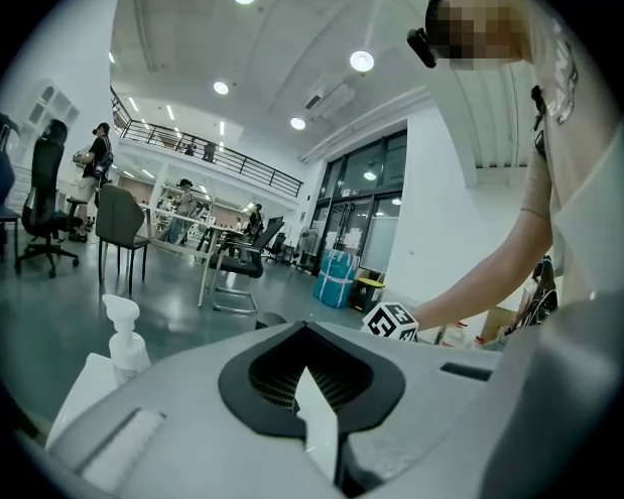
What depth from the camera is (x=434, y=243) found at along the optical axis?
2.11 meters

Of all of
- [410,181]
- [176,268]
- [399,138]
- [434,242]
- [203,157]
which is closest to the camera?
[176,268]

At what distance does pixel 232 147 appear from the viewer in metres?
5.29

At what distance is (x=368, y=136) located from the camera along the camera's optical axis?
388.8 centimetres

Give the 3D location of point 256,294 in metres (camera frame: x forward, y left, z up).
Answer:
(2.009, 0.773, -0.638)

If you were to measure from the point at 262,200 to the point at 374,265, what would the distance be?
5.21m

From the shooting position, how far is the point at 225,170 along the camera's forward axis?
4694 millimetres

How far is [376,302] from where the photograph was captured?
2.59 metres

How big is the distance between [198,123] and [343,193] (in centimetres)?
726.6

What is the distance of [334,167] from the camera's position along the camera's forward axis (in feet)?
18.43

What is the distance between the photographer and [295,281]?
139.83 inches

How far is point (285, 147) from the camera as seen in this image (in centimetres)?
607.8

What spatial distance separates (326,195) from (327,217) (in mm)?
1194

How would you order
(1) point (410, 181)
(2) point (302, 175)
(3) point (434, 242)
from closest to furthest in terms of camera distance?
1. (3) point (434, 242)
2. (1) point (410, 181)
3. (2) point (302, 175)

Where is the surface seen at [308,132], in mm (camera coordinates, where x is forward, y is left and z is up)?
(5267, 88, 4739)

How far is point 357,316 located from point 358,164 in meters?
4.59

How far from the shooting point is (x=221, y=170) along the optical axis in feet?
15.18

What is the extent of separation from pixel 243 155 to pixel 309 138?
111.54 inches

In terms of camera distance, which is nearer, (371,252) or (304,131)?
(371,252)

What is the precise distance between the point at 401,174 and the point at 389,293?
2858 millimetres

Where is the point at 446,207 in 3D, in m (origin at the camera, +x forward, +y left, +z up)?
(2.016, -2.218, 0.691)

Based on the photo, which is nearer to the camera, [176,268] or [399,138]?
[176,268]
